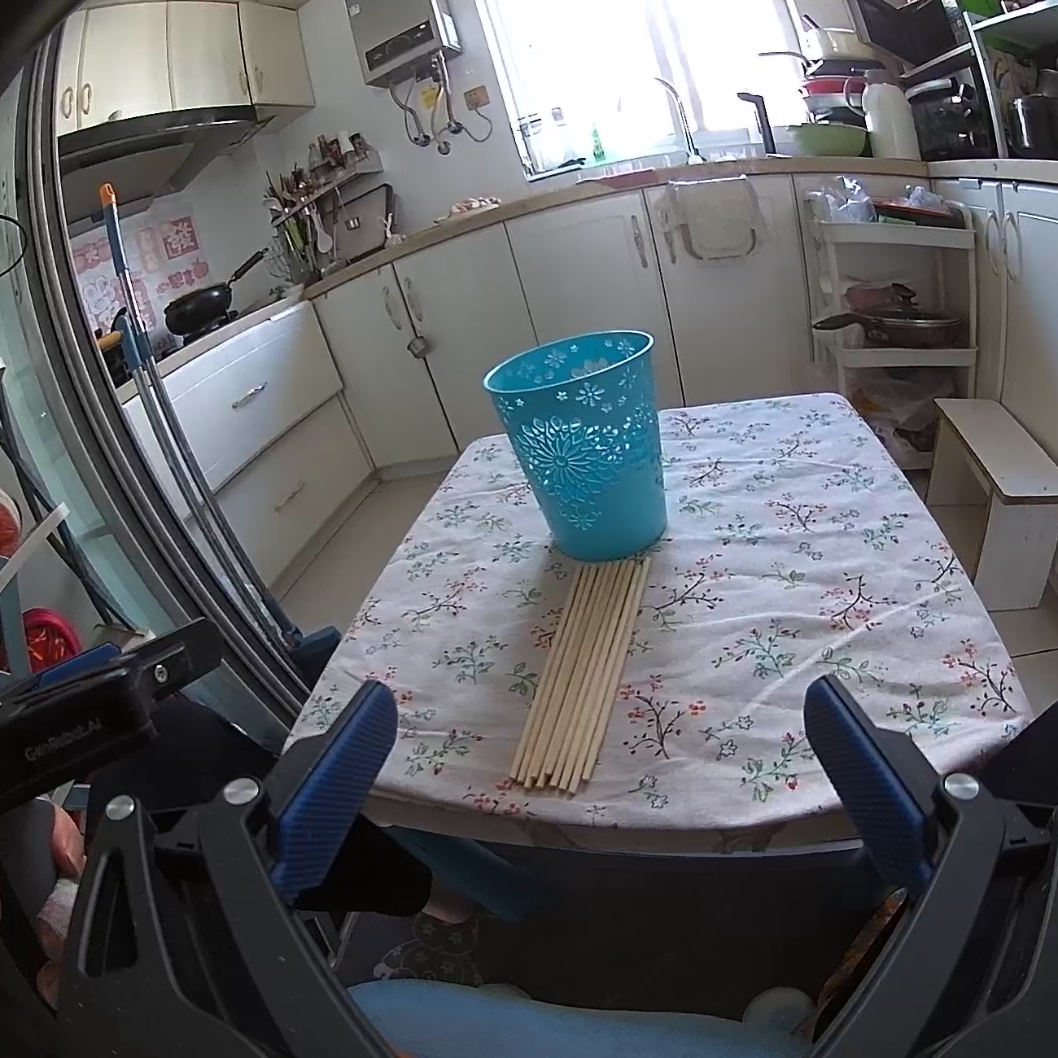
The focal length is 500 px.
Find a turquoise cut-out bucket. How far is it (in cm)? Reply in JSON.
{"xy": [576, 402], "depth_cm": 31.3}
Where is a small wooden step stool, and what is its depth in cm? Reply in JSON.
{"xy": [983, 446], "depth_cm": 67.8}
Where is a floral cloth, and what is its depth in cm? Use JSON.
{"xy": [797, 563], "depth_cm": 34.8}
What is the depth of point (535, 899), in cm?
53.9
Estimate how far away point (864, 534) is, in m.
0.35
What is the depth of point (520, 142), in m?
1.32
